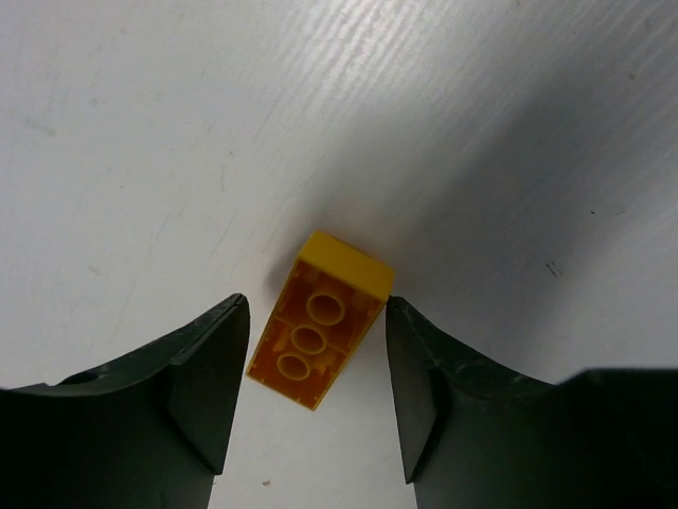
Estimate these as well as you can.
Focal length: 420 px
> The orange-yellow brick — depth?
14.2 centimeters
> how wide the orange-yellow brick is?
3.2 centimeters
> Estimate the distance that separates the worktop @ (127,127) and the orange-yellow brick @ (318,325).
10.0 centimeters
> Say the depth of the worktop.
15.1 centimeters
